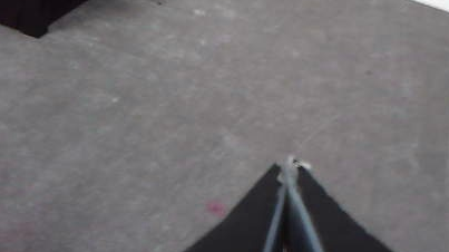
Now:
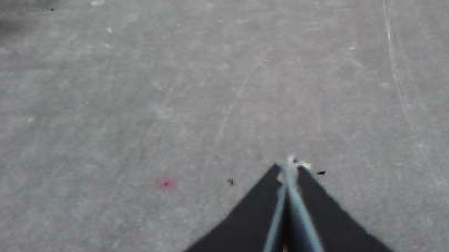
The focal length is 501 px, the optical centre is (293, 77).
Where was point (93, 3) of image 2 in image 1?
[195, 12]
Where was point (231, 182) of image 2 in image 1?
hidden
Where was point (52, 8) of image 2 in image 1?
[160, 2]
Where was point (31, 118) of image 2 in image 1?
[116, 99]
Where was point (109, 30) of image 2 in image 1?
[203, 43]
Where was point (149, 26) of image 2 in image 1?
[238, 52]
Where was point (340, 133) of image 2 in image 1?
[383, 225]
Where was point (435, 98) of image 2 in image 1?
out of view
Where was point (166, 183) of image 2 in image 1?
[215, 208]
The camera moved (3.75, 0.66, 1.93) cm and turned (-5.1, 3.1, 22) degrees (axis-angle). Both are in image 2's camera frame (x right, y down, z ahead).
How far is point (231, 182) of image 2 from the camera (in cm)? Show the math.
Same point in image 1: hidden, so can't triangulate
Depth by eye ≈ 28.9 cm
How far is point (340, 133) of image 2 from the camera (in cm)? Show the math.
Same point in image 1: (383, 225)
Lens distortion: small
Corrected for the turn = (383, 225) rotated by (5.1, -3.1, -22) degrees = (393, 140)
Parallax in x = 393 − 340 = 53 px
Pixels from centre = 393 − 293 = 100 px
Depth = (focal length × move right − pixels from centre × move ahead) / parallax = (501 × 3.75 − 100 × 1.93) / 53 = (1878.75 − 193) / 53 = 1685.75 / 53 = 31.8 cm
